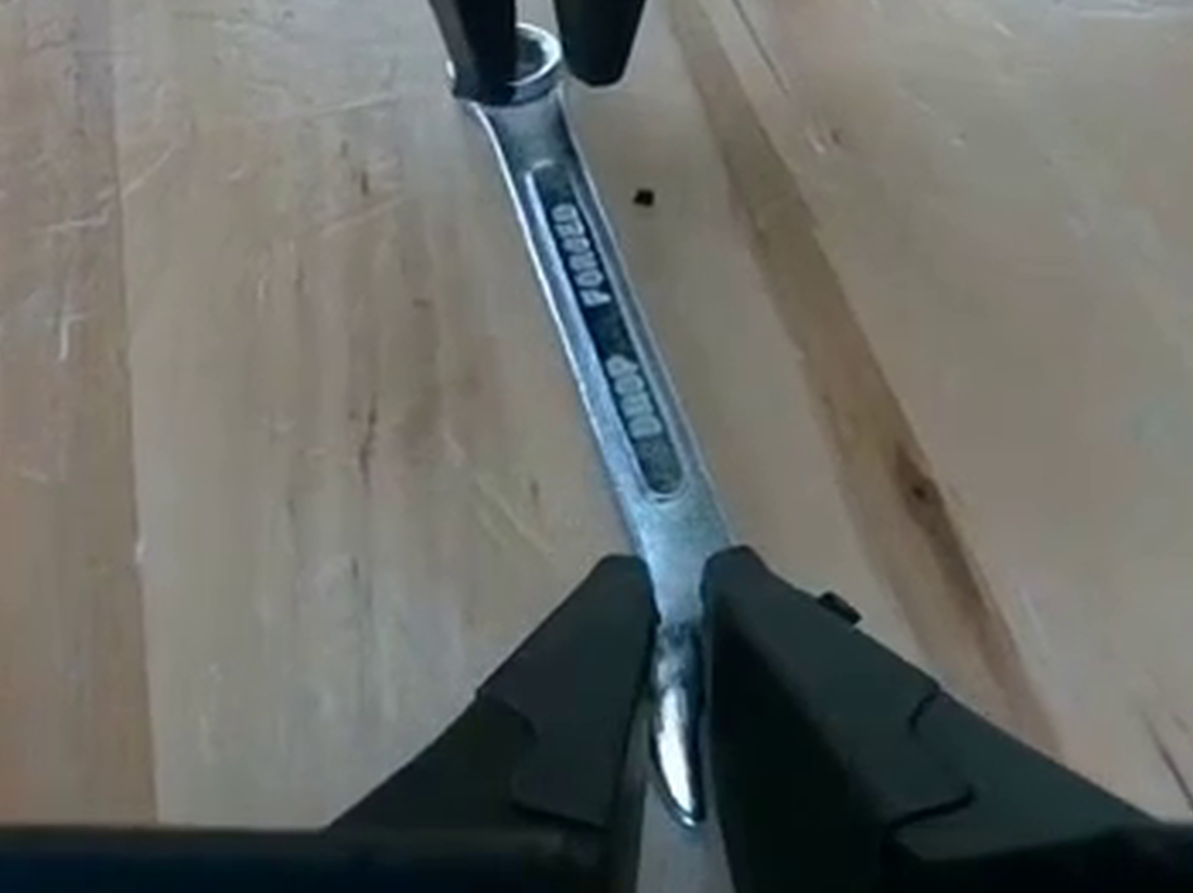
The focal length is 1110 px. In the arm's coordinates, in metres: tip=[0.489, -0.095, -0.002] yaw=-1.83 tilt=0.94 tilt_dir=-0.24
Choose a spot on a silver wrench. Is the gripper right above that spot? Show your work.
Silver wrench: at (605, 332)
Where the gripper would land: (683, 619)
Offset right in the image ~ -0.008 m
Offset up in the image ~ 0.034 m
Image right, in the arm's axes = (cos(yaw), sin(yaw)) = (cos(-1.83), sin(-1.83)) = (-0.256, -0.967)
Image up, in the arm's axes = (-sin(yaw), cos(yaw)) = (0.967, -0.256)
Move = offset right * image right + offset up * image up = -0.008 * (-0.256, -0.967) + 0.034 * (0.967, -0.256) = (0.035, -0.001) m
Goal = tip + move = (0.489, -0.095) + (0.035, -0.001) = (0.524, -0.096) m
Length of the move = sqrt(0.035**2 + (-0.001)**2) = 0.035 m
Lined up (within 0.02 m)? 0.035 >= 0.02, so no
